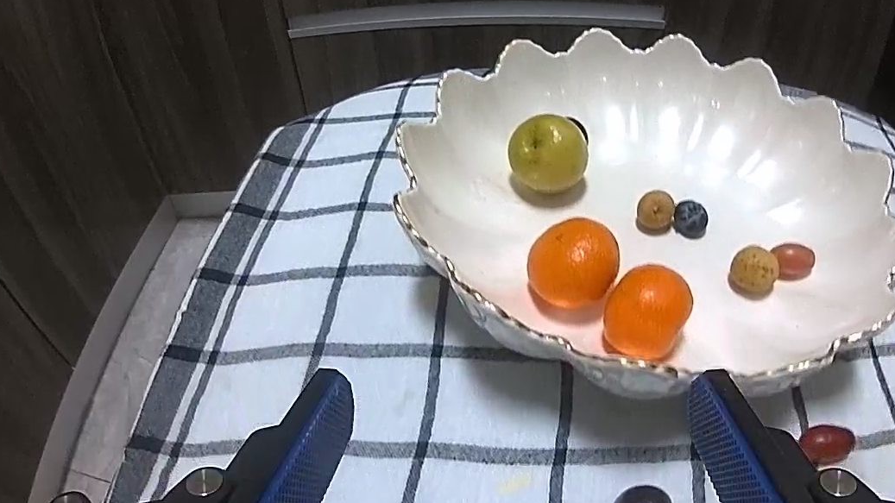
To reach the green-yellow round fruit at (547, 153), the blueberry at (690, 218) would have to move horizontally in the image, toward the left.
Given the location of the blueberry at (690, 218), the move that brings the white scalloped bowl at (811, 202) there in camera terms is 8.8 centimeters left, 1.2 centimeters down and 0.6 centimeters back.
